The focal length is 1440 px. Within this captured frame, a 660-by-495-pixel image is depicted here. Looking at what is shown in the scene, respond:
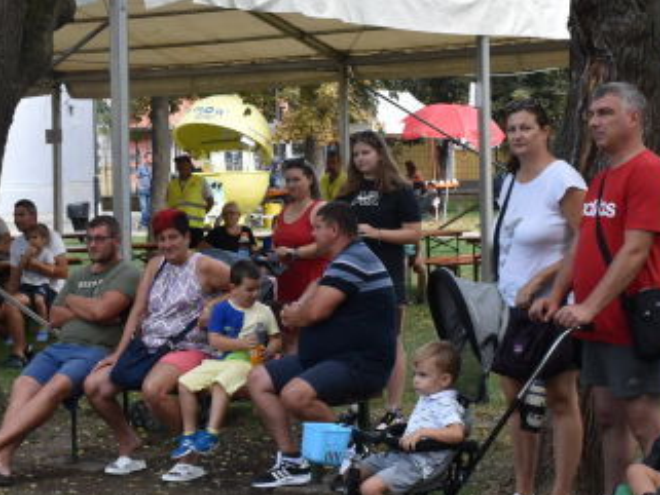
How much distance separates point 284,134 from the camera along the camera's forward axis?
3810 centimetres

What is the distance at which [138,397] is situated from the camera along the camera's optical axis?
33.2 feet

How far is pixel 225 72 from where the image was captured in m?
17.4

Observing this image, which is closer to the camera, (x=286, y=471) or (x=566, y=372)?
(x=566, y=372)

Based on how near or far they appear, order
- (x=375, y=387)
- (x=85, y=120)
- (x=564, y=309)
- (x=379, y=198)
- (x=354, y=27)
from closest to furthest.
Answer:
1. (x=564, y=309)
2. (x=375, y=387)
3. (x=379, y=198)
4. (x=354, y=27)
5. (x=85, y=120)

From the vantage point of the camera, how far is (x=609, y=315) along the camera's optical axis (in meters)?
5.53

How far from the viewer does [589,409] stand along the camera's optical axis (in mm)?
6578

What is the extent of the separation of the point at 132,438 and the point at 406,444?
2.72m

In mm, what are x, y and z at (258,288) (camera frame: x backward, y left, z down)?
(-7519, 378, 216)

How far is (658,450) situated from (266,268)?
5.88m

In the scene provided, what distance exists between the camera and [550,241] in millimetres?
6136

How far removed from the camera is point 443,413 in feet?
18.1

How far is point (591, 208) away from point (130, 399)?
5.26m

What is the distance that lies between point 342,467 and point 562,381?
110 centimetres

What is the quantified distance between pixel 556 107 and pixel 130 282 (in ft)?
102

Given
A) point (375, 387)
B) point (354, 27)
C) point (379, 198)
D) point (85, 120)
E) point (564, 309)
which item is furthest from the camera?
point (85, 120)

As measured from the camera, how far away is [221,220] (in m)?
14.4

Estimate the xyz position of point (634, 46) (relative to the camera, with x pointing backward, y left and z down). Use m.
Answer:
(-6.42, -1.33, -0.89)

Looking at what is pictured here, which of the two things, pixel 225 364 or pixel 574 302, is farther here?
pixel 225 364

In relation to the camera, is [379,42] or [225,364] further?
[379,42]

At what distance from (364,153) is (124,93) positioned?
61.1 inches

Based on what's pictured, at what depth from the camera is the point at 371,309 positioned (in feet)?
22.4

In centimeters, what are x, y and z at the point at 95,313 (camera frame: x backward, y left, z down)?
(-792, 130, 37)
